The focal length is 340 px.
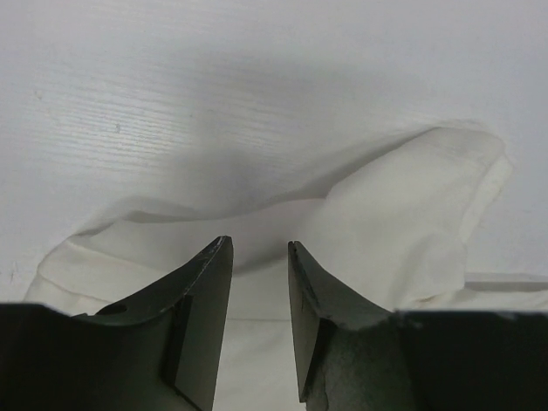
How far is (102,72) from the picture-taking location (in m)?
0.158

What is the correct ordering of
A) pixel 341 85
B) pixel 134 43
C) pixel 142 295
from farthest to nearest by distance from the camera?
1. pixel 341 85
2. pixel 134 43
3. pixel 142 295

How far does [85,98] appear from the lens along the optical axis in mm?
159

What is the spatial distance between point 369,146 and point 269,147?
5.6 cm

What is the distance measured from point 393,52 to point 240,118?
89 millimetres

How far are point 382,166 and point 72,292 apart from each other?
18.0cm

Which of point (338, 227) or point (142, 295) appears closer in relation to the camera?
point (142, 295)

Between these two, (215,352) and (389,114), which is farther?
(389,114)

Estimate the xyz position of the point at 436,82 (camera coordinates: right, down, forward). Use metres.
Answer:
(0.090, -0.068, 0.189)

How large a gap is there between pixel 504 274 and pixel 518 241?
0.023 meters

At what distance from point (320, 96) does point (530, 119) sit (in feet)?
0.431

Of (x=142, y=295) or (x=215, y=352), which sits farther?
(x=215, y=352)

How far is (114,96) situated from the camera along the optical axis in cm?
16.1

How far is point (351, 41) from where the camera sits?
0.176 m

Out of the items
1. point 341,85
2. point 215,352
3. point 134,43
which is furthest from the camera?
point 341,85

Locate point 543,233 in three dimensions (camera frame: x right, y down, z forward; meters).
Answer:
(0.176, 0.018, 0.223)

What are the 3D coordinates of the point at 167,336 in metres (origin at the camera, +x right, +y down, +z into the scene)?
(-0.020, 0.025, 0.064)

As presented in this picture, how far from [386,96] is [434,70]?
31 millimetres

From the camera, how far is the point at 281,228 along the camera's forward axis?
0.189m

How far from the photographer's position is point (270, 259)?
0.630 feet

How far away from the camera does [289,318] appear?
20.2 centimetres

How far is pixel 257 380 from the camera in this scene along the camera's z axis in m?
0.207

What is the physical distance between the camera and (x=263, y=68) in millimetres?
171
